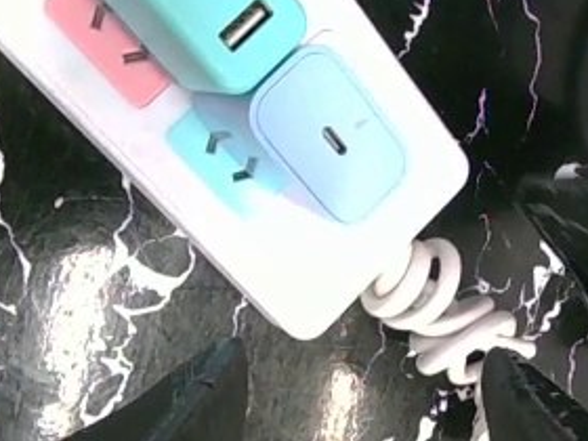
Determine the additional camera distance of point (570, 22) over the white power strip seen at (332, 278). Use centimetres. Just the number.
5
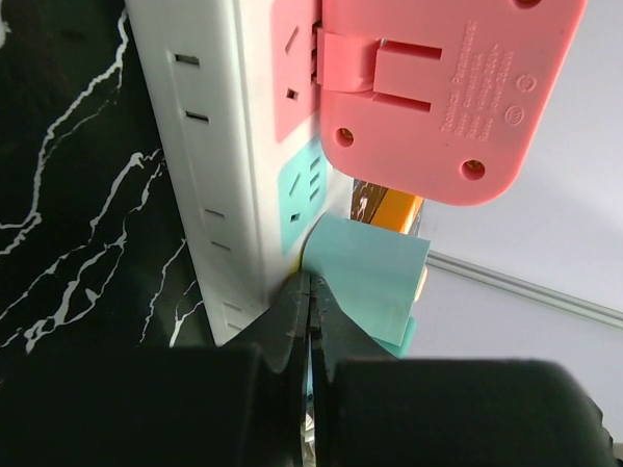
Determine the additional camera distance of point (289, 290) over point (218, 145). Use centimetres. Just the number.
3
